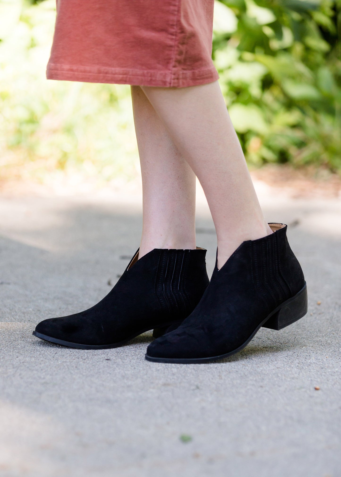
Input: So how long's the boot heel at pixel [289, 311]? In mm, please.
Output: Around 76 millimeters, longest side.
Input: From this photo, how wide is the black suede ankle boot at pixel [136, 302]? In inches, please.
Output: Around 3.6 inches across.
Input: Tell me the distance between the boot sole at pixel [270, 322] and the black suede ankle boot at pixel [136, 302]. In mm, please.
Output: Best guess: 203 millimeters.
